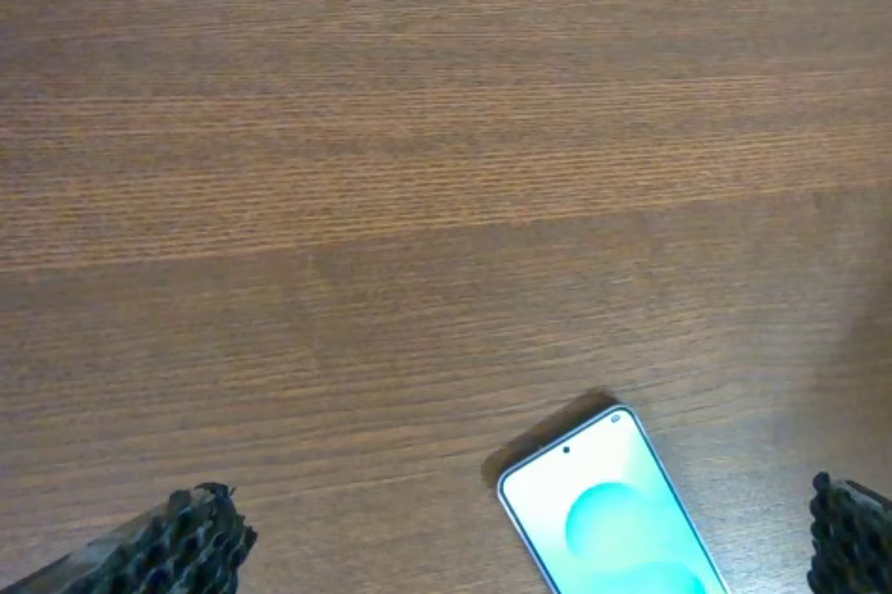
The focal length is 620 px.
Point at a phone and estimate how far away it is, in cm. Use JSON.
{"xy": [596, 511], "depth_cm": 27.2}
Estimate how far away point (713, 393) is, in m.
0.293
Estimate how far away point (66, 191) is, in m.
0.235
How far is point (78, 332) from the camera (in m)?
0.236
